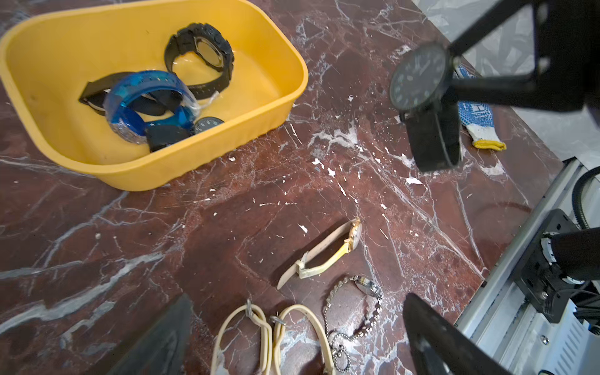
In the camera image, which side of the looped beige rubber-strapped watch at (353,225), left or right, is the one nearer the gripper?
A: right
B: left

B

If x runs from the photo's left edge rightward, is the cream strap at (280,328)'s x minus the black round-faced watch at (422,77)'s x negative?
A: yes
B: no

A

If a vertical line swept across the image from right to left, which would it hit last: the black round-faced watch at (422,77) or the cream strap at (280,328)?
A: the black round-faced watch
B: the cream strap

B

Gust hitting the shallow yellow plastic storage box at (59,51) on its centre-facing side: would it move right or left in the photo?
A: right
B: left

B

